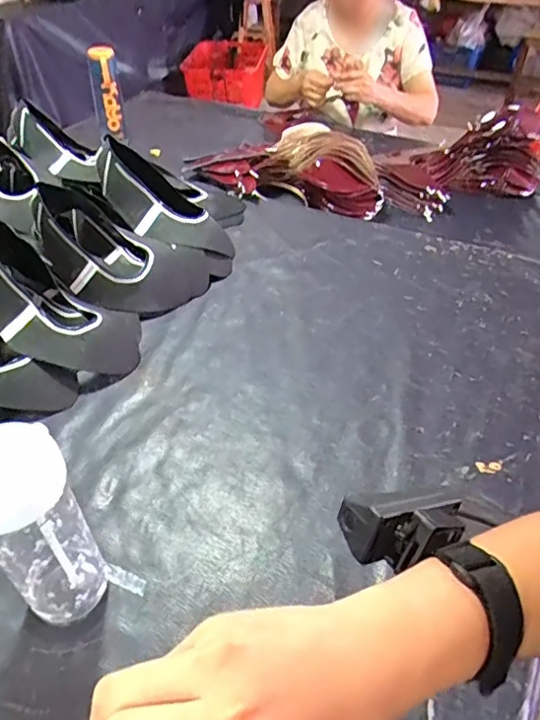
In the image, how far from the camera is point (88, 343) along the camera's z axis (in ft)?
2.531

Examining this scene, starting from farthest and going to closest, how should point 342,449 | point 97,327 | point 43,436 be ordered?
1. point 97,327
2. point 342,449
3. point 43,436

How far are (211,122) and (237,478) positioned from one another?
1.175m

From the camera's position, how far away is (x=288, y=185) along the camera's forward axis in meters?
1.237

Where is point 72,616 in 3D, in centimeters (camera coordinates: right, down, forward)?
(-19.1, 24.8, 55.0)

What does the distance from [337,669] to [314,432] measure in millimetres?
500

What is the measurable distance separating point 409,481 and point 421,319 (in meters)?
0.295

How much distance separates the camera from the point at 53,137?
116.0 centimetres

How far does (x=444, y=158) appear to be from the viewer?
119.5 cm

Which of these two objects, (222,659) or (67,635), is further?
(67,635)

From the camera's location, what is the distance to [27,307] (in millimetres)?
759

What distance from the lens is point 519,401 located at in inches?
28.70

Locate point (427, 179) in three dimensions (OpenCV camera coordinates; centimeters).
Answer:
(33.4, -38.4, 120.7)

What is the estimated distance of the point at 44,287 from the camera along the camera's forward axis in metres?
0.823

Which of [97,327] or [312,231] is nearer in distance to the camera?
[97,327]

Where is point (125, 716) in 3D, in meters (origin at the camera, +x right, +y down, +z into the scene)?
(-0.051, 0.125, 0.199)

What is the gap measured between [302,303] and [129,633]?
1.784 ft

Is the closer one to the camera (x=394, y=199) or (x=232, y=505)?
(x=232, y=505)

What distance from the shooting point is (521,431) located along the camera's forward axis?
700 millimetres

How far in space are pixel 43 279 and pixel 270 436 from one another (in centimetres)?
40.6

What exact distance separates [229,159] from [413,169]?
0.392 metres

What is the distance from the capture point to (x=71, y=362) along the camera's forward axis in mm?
764

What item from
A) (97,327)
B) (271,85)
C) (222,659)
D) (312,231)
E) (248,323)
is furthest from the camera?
(271,85)
